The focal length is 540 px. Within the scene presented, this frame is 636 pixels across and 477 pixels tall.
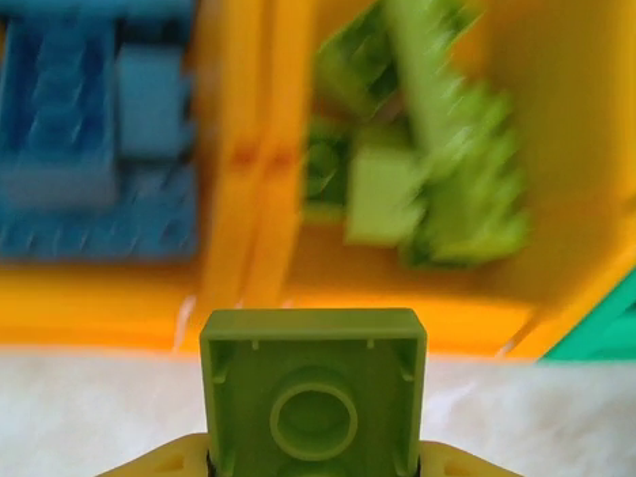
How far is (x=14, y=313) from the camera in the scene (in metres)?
0.148

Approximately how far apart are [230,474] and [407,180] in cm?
12.4

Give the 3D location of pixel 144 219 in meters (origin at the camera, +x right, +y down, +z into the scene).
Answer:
(-0.058, -0.006, 0.178)

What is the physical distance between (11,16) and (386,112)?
130mm

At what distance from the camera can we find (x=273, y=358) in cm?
7.9

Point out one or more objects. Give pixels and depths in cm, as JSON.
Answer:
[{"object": "light green lego", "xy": [313, 408], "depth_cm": 8.0}]

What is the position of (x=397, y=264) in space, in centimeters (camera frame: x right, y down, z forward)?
(3.3, 1.1, 22.2)

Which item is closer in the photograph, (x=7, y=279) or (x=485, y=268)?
(x=7, y=279)

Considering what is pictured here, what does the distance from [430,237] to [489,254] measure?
25 mm

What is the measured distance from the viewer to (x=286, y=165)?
13.6cm

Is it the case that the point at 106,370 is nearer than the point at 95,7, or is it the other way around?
the point at 95,7

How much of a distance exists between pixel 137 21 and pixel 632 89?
0.162 meters

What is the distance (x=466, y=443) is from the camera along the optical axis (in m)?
0.230

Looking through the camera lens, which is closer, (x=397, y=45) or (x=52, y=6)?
(x=52, y=6)

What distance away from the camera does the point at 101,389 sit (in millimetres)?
193

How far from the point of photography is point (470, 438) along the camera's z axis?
0.231 metres

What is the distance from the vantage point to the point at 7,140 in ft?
0.499

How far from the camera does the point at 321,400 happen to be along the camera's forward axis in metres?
0.080
